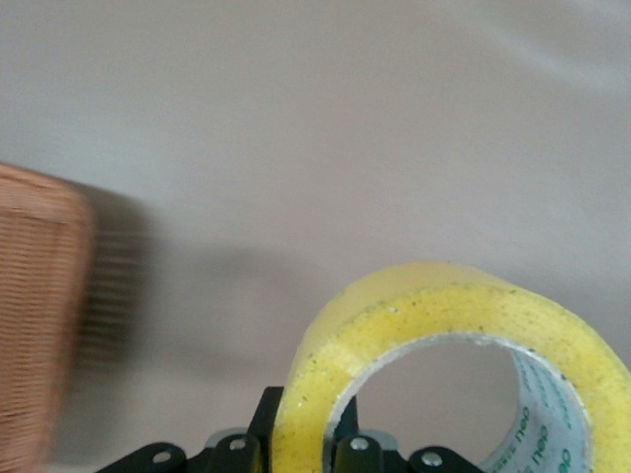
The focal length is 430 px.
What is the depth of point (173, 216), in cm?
36.3
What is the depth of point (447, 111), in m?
0.37
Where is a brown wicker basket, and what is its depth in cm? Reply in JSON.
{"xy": [36, 221], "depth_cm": 35.1}
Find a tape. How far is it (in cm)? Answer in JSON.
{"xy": [571, 454], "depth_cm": 13.0}
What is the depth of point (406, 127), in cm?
36.9
